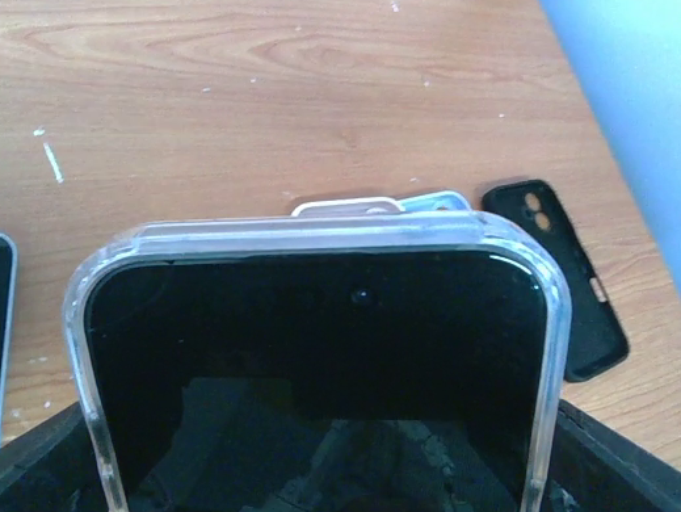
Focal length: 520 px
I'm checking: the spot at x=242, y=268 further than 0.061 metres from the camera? Yes.
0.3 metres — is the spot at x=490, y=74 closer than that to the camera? No.
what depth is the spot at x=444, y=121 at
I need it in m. 0.41 metres.
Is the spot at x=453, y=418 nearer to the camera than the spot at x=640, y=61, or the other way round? The spot at x=453, y=418.
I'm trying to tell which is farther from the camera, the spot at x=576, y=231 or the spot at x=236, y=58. The spot at x=576, y=231.
